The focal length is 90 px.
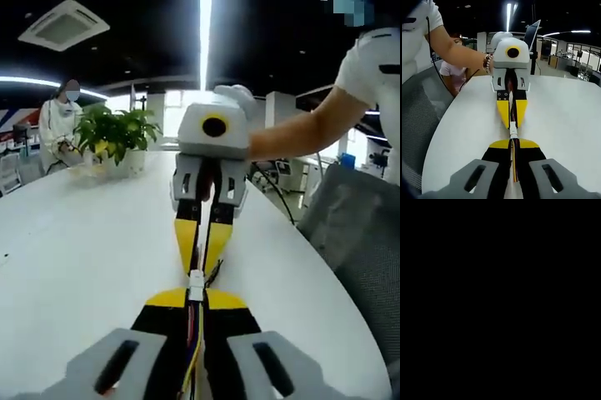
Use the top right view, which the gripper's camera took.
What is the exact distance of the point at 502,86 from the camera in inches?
6.72

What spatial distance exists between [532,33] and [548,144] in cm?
64.3

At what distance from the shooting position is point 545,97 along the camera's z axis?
0.318m

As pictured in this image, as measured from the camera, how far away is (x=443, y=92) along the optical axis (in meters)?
0.290

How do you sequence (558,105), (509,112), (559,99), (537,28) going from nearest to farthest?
1. (509,112)
2. (558,105)
3. (559,99)
4. (537,28)

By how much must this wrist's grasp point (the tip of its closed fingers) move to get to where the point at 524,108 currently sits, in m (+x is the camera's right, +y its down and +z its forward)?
(0.012, -0.041, 0.019)

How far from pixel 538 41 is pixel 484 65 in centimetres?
604.1

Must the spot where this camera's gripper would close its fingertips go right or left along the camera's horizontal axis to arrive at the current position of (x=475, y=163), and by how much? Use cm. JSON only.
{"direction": "left", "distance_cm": 4.9}

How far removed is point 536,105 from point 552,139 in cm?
13.7

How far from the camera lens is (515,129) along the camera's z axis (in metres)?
0.131

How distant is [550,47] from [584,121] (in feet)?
20.236

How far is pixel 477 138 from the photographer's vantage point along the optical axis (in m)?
0.187

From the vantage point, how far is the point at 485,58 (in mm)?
251

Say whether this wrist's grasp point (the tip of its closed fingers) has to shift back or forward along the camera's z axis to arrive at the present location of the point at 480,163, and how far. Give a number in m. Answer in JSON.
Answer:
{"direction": "back", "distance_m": 0.071}

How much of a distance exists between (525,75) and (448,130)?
0.247 meters

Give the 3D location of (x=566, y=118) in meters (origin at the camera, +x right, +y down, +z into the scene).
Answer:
(0.203, 0.061, 0.214)

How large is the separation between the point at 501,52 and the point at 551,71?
382.5 cm

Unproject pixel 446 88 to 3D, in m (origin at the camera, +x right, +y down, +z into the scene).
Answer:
(-0.229, -0.047, 0.306)

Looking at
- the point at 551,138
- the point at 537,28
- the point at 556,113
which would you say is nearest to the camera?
the point at 551,138

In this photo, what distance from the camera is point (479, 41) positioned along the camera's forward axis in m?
4.818

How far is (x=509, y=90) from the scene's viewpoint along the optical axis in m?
0.194

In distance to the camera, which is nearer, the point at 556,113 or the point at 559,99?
the point at 556,113

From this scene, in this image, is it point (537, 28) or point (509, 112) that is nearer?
point (509, 112)

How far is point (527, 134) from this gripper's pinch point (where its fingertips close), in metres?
0.079

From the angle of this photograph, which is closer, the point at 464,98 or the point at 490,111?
the point at 490,111

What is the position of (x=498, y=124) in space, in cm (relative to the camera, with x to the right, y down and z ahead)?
(-1.0, 6.5, 22.2)

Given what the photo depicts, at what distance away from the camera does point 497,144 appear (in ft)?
0.296
